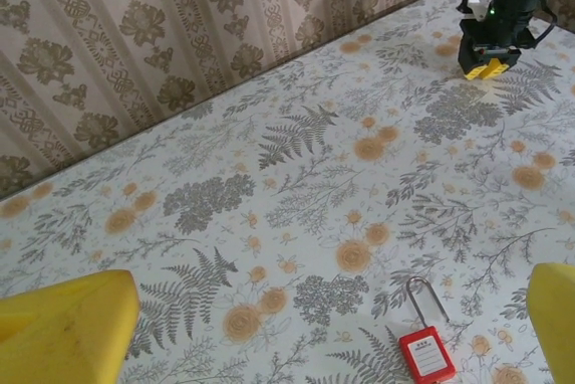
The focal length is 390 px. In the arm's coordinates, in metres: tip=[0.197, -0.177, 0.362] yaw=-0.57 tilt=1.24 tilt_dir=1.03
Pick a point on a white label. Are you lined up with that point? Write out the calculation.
White label: pixel (424, 351)
Where the gripper would land if it went straight down: below the image
Gap right in the image ≈ 0.064 m
Gap up in the image ≈ 0.080 m
Image right, in the arm's axes = (cos(yaw), sin(yaw)) = (cos(-0.57), sin(-0.57)) = (0.842, -0.540)
Image up, in the arm's axes = (-sin(yaw), cos(yaw)) = (0.540, 0.842)
Move = gap right * image right + gap up * image up = 0.064 * (0.842, -0.540) + 0.080 * (0.540, 0.842) = (0.097, 0.033) m
Target = tip + move = (0.197, -0.177) + (0.097, 0.033) = (0.294, -0.144) m
Distance to move = sqrt(0.097^2 + 0.033^2) = 0.102 m
Lined up (within 0.02 m)? 0.102 >= 0.02, so no
